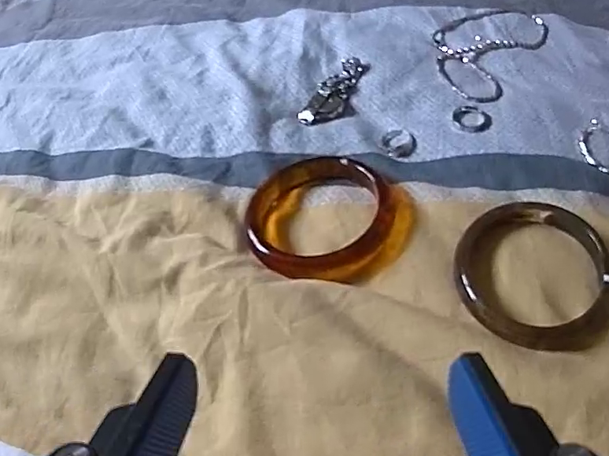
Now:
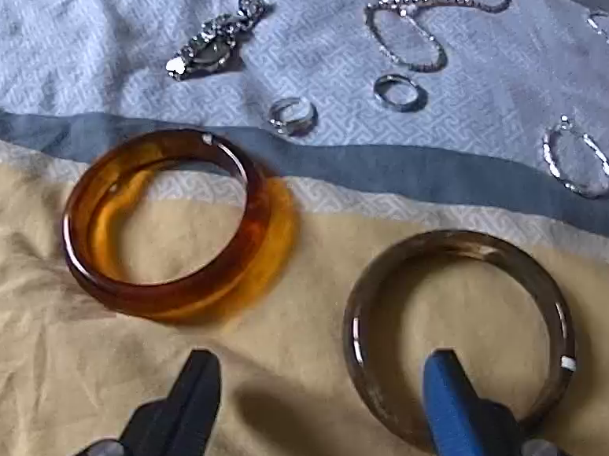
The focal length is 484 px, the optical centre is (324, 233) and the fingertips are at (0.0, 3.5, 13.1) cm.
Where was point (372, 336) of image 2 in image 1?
[473, 275]
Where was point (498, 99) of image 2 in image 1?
[543, 114]
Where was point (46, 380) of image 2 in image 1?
[248, 324]
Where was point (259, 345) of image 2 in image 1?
[398, 289]
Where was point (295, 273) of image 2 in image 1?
[417, 241]
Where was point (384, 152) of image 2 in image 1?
[466, 160]
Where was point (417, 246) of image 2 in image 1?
[496, 215]
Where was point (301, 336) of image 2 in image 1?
[426, 279]
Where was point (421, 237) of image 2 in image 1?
[498, 209]
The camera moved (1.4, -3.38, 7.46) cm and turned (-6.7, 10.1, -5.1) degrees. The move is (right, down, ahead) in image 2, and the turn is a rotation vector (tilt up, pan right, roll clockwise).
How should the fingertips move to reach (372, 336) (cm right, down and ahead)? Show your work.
Match in image 1: (473, 275)
Lens distortion: small
With the camera's turn undone = (473, 275) rotated by (6.7, -10.1, 5.1) degrees = (381, 227)
Disparity in y = 227 - 336 = -109 px
Pixels from centre = 227 - 233 = -6 px
Depth = (focal length × move down - pixels from centre × move ahead) / disparity = (484 × (-3.38) - (-6) × 7.46) / (-109) = (-1635.92 - (-44.76)) / (-109) = -1591.16 / (-109) = 14.6 cm
Right of the camera = (x - centre x) × depth / focal length = (372 - 324) × 14.6 / 484 = 1.4 cm
Down from the camera = (y - centre y) × depth / focal length = (336 - 233) × 14.6 / 484 = 3.1 cm
Offset = (right, down, depth) - fingertips = (1.4, 3.1, 14.6) - (0.0, 3.5, 13.1) = (1.4, -0.4, 1.5) cm
If I closed now, would that point be between the fingertips? no
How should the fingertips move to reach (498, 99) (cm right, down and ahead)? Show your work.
Match in image 1: (543, 114)
Lens distortion: too large to triangulate
Depth ≈ 20.8 cm
Right of the camera ≈ 8.1 cm
Down from the camera ≈ -6.2 cm
Offset = (right, down, depth) - fingertips = (8.1, -6.2, 20.8) - (0.0, 3.5, 13.1) = (8.1, -9.7, 7.7) cm
If I closed now, would that point be between the fingertips? no
